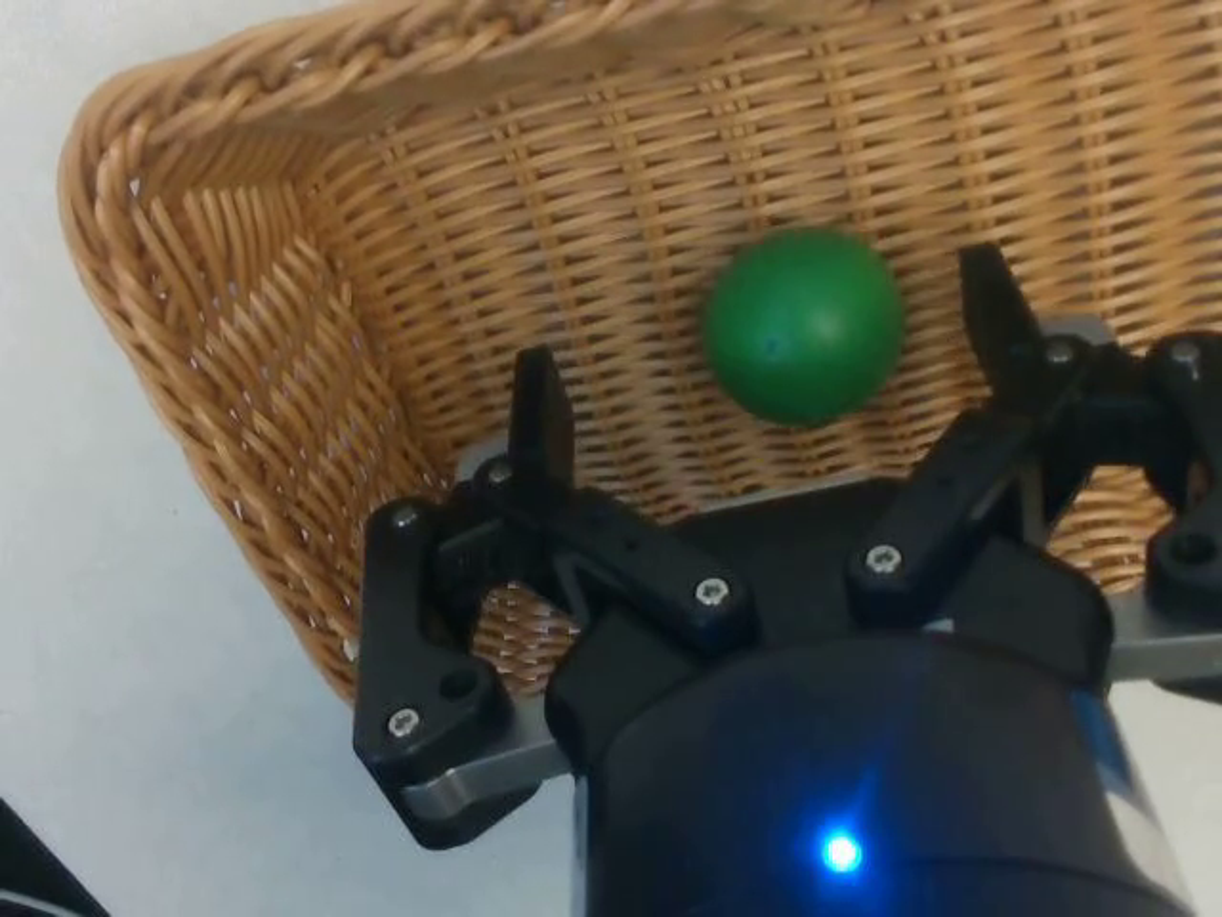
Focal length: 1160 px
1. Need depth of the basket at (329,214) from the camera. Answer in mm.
Estimated at 280 millimetres.
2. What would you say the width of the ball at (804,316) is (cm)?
4.5 centimetres
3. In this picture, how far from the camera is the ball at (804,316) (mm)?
Estimated at 251 millimetres.
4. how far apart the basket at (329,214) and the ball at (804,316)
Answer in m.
It's about 0.117 metres.
